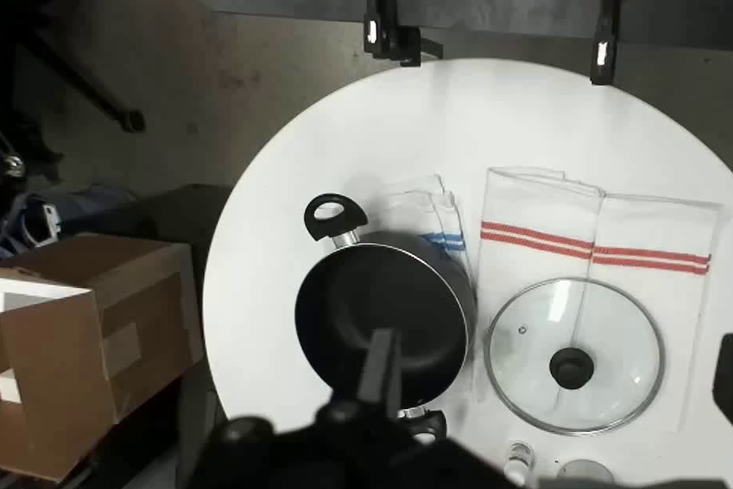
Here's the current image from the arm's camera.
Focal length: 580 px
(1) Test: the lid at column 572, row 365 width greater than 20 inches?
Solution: no
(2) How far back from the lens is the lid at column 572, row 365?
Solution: about 78.4 centimetres
